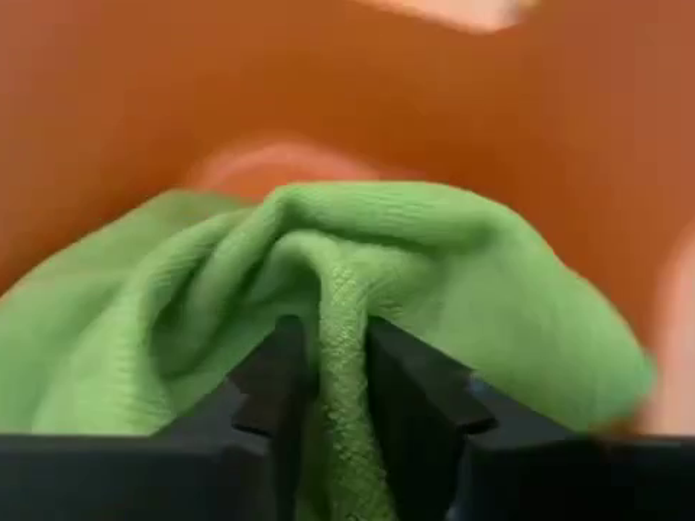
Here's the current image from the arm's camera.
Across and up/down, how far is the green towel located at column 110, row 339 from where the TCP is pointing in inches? left 1.9 inches / up 0.2 inches
